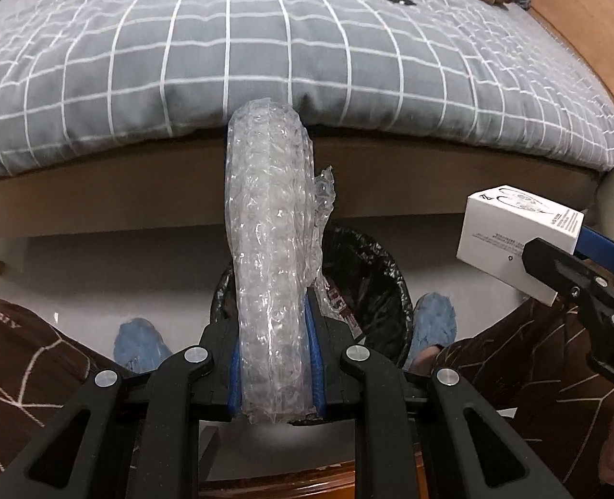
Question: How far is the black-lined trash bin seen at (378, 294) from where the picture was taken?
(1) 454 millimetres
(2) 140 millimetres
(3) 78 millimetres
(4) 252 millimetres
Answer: (1) 454 millimetres

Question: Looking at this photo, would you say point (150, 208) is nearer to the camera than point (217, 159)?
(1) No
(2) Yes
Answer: (1) No

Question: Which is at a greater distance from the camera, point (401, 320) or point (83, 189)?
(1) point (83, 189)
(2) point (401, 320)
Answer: (2) point (401, 320)

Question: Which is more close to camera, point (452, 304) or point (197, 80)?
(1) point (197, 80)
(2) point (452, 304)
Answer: (1) point (197, 80)

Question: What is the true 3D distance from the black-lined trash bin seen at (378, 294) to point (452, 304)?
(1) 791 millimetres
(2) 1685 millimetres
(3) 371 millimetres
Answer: (3) 371 millimetres

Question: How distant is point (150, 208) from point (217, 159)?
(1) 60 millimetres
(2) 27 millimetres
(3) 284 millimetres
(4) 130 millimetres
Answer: (4) 130 millimetres

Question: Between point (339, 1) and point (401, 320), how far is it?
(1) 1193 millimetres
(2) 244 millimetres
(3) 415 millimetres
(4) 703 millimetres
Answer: (3) 415 millimetres

